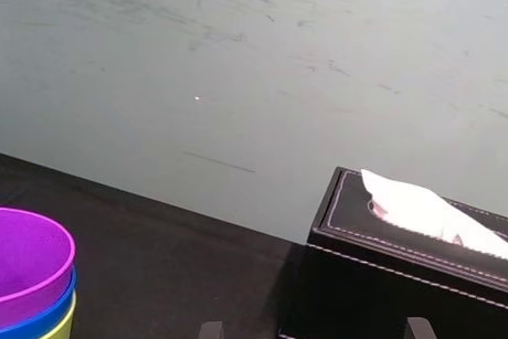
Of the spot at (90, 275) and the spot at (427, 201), the spot at (427, 201) is higher.
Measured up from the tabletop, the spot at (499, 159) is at 7.3 cm.
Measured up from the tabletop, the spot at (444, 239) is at 9.4 cm.
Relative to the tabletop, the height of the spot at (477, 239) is 9.7 cm.
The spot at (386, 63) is 15.3 cm above the tabletop.
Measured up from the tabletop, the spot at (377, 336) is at 3.6 cm.
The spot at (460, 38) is 20.4 cm above the tabletop.
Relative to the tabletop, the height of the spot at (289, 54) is 13.1 cm.
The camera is 21.1 cm above the tabletop.
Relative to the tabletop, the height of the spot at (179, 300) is 0.0 cm.
